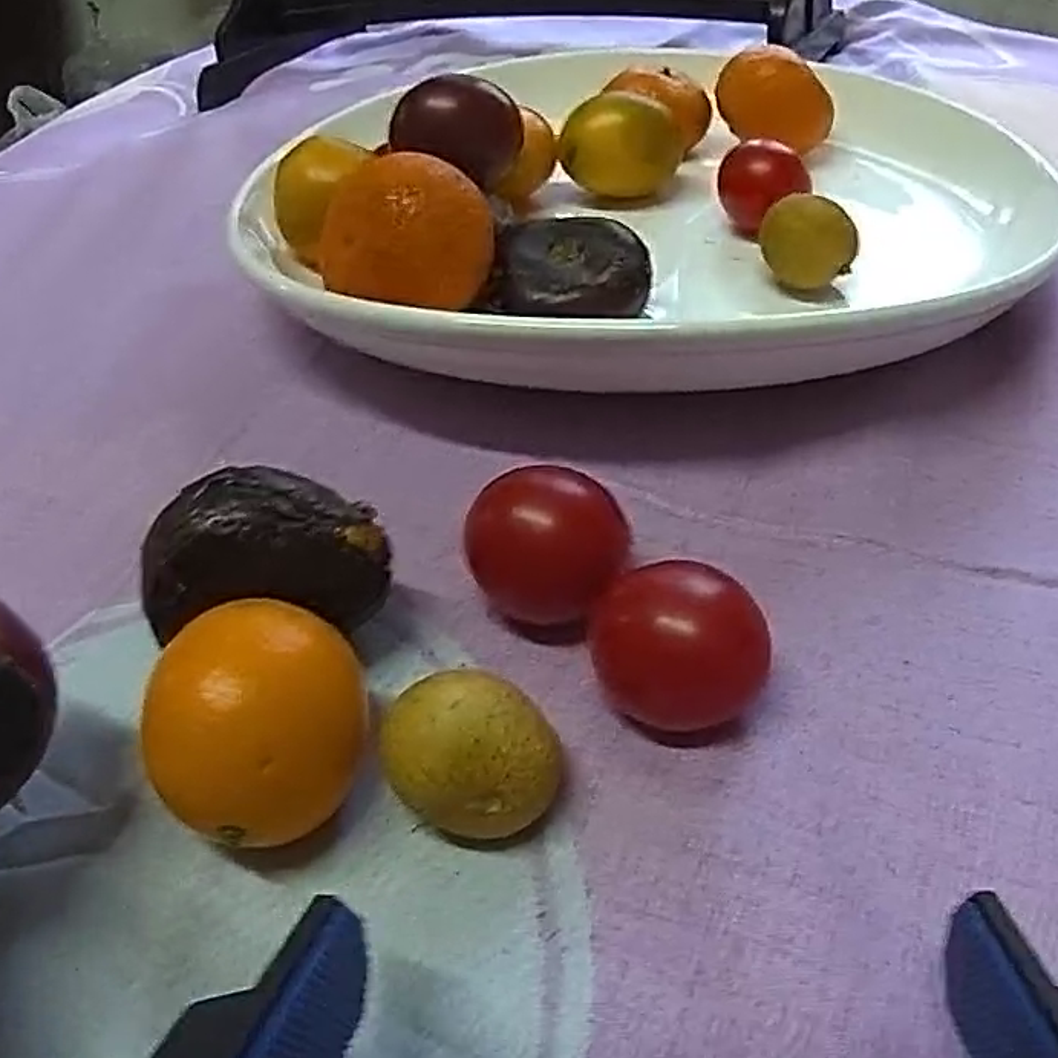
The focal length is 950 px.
Question: Reading the picture like a line of English text, which of the wrinkled dark passion fruit at column 267, row 547 or the small yellow-green fruit at column 472, row 752 would you reach first?
Answer: the wrinkled dark passion fruit

Question: In top-left-origin pixel coordinates, would checking whether the y of the wrinkled dark passion fruit at column 267, row 547 exceeds the y of the small yellow-green fruit at column 472, row 752 return true?
Answer: no

Question: An instruction says 'move ___ from the small yellow-green fruit at column 472, row 752 to reach the wrinkled dark passion fruit at column 267, row 547' in the camera's view. Which word would make it wrong, right or left?
Answer: right

Question: If y counts upward from the bottom of the image, does max(y of the small yellow-green fruit at column 472, row 752, y of the wrinkled dark passion fruit at column 267, row 547) equal the y of the small yellow-green fruit at column 472, row 752?
Answer: no

